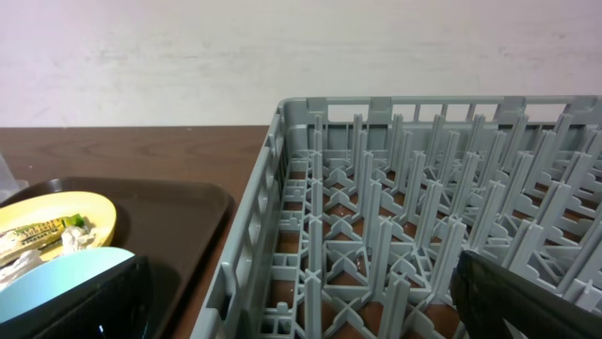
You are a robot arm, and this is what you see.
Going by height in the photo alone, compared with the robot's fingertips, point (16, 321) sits lower.
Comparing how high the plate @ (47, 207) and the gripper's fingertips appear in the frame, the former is higher.
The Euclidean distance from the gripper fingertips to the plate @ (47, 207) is 0.421 metres.
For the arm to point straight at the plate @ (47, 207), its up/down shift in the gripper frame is 0.130 metres down.
